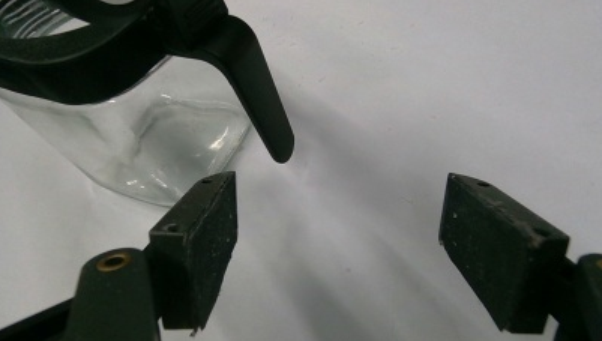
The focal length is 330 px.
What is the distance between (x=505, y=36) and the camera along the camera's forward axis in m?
0.195

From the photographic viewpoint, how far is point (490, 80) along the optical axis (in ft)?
0.574

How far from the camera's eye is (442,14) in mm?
220

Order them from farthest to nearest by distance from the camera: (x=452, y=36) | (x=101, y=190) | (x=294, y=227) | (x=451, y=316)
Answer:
(x=452, y=36) > (x=101, y=190) > (x=294, y=227) > (x=451, y=316)

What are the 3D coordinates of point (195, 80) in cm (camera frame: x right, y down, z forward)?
(-6.7, -5.7, 20.8)

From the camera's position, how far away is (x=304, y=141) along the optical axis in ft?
0.548

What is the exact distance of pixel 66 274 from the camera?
0.141 meters

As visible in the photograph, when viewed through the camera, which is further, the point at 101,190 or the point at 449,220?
the point at 101,190

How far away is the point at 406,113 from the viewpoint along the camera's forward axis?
0.554 ft

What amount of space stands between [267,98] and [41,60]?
0.065 meters

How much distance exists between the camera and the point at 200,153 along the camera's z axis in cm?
17.1

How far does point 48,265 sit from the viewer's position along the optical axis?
14.5 cm

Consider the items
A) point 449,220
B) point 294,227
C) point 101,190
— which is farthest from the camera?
point 101,190

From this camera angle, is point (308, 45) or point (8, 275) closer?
point (8, 275)

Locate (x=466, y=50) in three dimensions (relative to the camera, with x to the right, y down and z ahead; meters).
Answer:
(0.100, -0.072, 0.193)

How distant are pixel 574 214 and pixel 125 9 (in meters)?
0.172

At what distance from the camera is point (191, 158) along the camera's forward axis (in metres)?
0.170

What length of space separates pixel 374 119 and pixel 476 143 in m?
0.050

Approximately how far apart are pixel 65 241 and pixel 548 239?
7.11 inches

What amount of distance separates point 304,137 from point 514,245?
0.117 meters

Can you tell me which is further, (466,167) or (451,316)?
(466,167)

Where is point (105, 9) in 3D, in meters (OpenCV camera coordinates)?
(-0.056, -0.046, 0.093)
